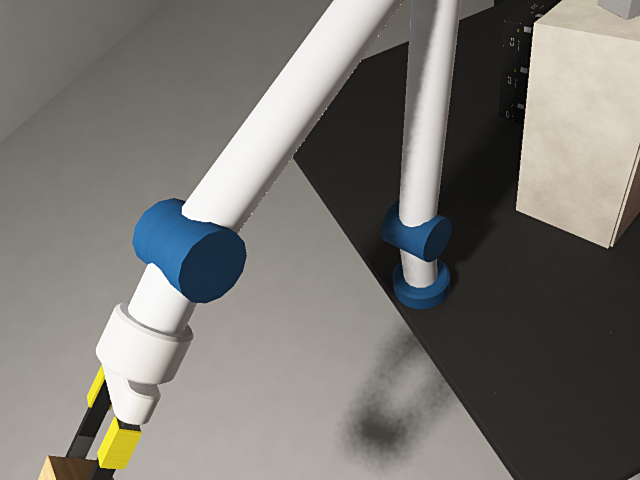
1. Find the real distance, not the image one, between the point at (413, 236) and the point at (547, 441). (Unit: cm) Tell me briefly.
The direct distance between the point at (413, 236) and the point at (547, 441) works out to 31.1cm.
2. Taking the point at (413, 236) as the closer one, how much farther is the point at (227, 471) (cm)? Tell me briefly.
The extra depth of the point at (227, 471) over the point at (413, 236) is 61.8cm.
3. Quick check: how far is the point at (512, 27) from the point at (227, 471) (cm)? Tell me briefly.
Straight-line distance, the point at (512, 27) to the point at (227, 471): 122.8cm.
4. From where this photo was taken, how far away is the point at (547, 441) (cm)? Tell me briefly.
The point at (547, 441) lies at roughly 64.3cm from the camera.
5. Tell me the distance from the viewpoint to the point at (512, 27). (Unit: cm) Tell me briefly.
The camera is separated from the point at (512, 27) by 95.4cm.
